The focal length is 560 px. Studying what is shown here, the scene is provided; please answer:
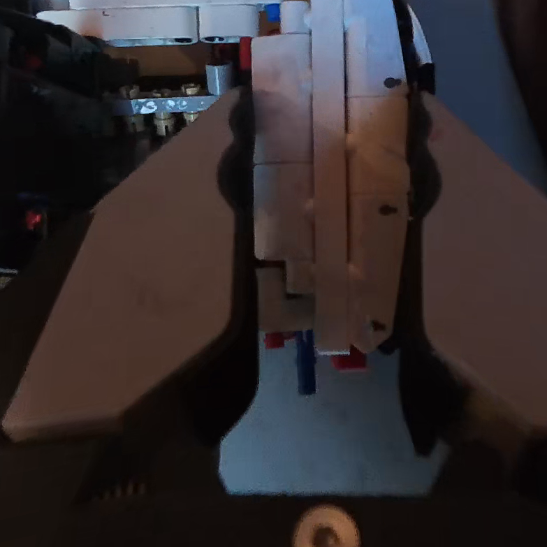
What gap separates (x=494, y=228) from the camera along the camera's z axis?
0.088m

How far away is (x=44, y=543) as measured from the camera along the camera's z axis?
0.194ft

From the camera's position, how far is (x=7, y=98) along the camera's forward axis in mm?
119

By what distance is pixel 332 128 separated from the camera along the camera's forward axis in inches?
5.21

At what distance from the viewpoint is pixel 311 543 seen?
59 mm

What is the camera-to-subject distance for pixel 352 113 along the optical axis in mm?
132

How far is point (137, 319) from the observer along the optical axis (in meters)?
0.081

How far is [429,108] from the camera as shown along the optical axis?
0.115 meters

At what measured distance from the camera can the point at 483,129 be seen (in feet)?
0.591
